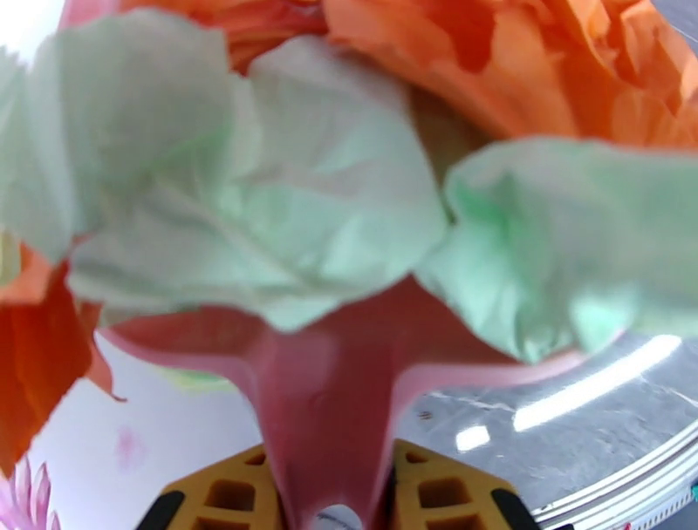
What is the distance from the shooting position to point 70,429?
0.27 m

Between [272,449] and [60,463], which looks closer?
[272,449]

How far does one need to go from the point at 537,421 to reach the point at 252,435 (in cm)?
38.6

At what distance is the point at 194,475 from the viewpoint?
68 millimetres

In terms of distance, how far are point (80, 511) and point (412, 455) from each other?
0.37 m

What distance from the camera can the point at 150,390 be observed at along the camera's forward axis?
386mm

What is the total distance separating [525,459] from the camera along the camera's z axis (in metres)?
0.34

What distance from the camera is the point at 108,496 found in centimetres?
26.5

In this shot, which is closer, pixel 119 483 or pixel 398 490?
pixel 398 490

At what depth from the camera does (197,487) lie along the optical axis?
2.50 inches

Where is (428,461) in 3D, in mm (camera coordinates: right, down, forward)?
(21, 44, 75)

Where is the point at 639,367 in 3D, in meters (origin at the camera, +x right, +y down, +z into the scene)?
(0.337, 0.105, 0.288)

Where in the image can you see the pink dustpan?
(326, 410)

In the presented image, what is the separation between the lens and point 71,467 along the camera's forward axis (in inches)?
9.61

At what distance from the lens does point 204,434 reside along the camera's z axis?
16.78 inches

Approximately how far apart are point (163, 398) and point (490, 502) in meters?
0.44

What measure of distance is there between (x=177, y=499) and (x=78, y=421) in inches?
13.46

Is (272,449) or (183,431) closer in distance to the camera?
(272,449)
